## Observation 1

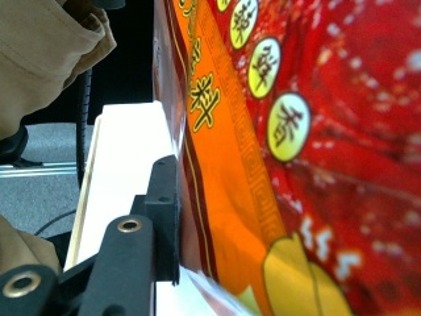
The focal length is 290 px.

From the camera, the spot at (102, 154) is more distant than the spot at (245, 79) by three hundred thirteen millimetres.
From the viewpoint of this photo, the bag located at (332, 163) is forty-seven millimetres away.
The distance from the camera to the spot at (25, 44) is two hundred twenty-seven millimetres.
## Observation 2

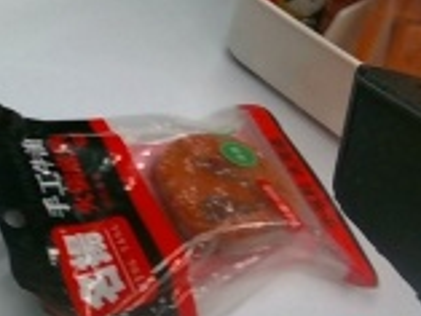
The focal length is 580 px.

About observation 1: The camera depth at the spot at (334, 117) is forty-seven millimetres.
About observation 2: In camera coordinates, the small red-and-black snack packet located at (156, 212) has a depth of two hundred thirty-eight millimetres.
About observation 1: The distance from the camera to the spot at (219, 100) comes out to seventy-four millimetres.
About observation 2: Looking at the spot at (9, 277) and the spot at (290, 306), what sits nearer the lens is the spot at (9, 277).
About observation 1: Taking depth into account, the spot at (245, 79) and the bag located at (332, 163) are twenty-nine millimetres apart.
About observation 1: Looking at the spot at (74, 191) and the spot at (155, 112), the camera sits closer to the spot at (155, 112).
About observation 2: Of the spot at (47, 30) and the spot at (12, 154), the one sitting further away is the spot at (47, 30).
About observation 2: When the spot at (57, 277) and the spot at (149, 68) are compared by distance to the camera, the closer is the spot at (57, 277).
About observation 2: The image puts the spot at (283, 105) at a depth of three hundred thirty-seven millimetres.
